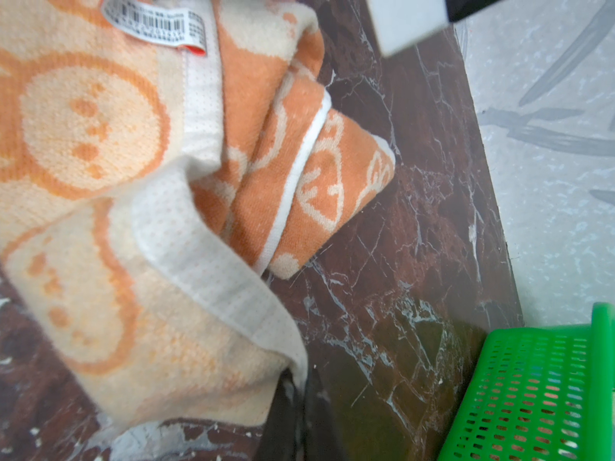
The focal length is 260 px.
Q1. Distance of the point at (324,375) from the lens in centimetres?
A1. Seen from the camera, the point at (324,375) lies at a depth of 16.3 centimeters.

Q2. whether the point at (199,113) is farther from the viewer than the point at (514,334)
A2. no

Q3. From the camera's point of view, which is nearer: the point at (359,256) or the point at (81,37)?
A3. In the comparison between the point at (359,256) and the point at (81,37), the closer to the camera is the point at (81,37).

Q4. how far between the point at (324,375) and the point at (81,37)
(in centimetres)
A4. Straight-line distance, the point at (324,375) to the point at (81,37): 19.0 centimeters.

